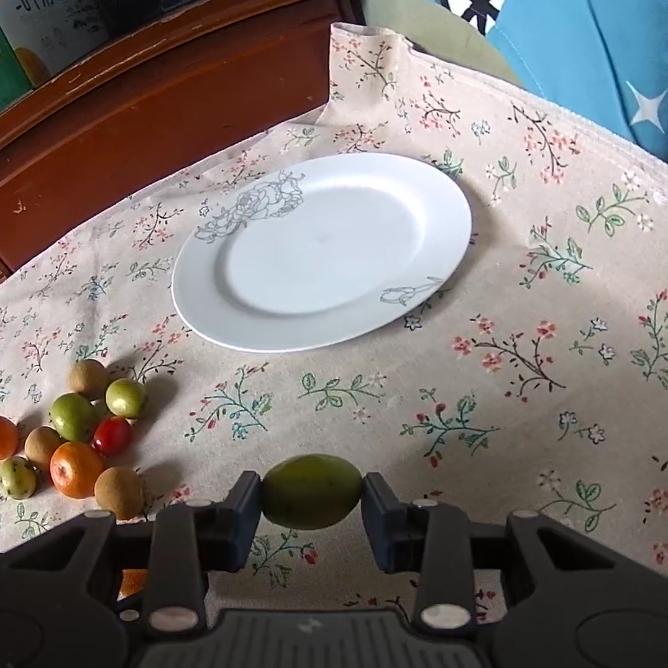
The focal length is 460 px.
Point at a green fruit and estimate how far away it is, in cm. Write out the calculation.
Location: (306, 493)
Edge pixels: (311, 454), (311, 529)
Size in pixels = 529 - 454 = 75 px
Physical size ≈ 2.3 cm
Distance from the camera = focal length · physical size / size in pixels = 460 · 2.3 / 75 = 14.1 cm
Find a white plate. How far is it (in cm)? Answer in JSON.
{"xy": [327, 249], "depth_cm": 30.0}
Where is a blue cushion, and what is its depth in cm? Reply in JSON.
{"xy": [596, 36], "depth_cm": 13.6}
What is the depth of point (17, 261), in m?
0.434
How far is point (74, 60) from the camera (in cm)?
38.0
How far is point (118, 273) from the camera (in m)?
0.370
